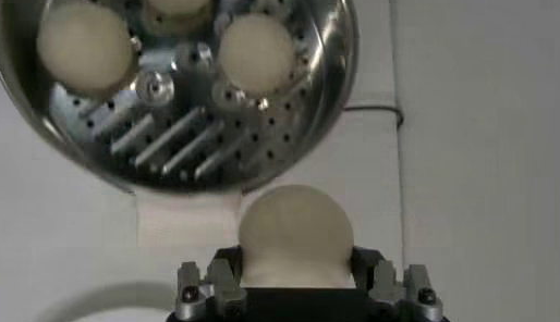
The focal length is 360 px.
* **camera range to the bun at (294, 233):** 216 mm
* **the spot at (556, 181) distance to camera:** 328 mm
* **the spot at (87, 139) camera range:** 324 mm
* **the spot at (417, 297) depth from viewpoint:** 152 mm
